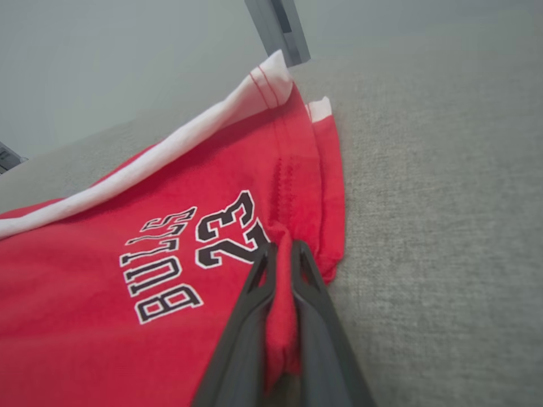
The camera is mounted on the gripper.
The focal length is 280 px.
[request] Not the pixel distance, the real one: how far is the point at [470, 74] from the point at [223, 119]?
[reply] 13.0 cm
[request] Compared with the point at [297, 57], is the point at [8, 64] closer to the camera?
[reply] no
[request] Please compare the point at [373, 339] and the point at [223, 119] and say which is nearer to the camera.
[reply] the point at [373, 339]
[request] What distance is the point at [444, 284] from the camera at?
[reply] 8.3 cm
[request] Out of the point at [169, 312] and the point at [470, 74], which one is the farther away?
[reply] the point at [470, 74]
